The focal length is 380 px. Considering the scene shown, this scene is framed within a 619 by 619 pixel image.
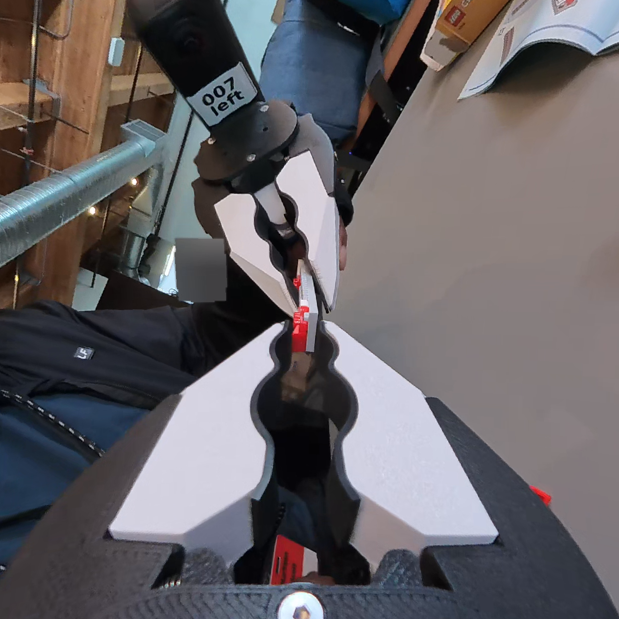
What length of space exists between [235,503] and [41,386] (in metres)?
0.375

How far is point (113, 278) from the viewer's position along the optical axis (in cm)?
233.3

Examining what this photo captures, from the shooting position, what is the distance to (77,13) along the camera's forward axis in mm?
3929

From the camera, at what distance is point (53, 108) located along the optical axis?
4.178 meters

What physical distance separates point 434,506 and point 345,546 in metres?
0.231

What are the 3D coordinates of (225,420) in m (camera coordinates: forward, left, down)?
(0.084, 0.019, 0.025)

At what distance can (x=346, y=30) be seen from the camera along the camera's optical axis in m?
1.091

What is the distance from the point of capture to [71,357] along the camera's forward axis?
395 millimetres

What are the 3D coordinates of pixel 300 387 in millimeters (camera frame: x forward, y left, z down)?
(408, 11, 87)

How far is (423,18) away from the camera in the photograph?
1.001 m

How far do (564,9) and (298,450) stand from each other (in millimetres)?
413

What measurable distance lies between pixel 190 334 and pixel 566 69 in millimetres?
438

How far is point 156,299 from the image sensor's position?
2240 millimetres

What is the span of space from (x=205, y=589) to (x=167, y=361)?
44.9 cm

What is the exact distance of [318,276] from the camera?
7.91 inches

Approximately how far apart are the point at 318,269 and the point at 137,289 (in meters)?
2.328

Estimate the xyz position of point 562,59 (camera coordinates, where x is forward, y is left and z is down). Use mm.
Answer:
(277, -166, -162)

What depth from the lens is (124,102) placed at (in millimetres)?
5317
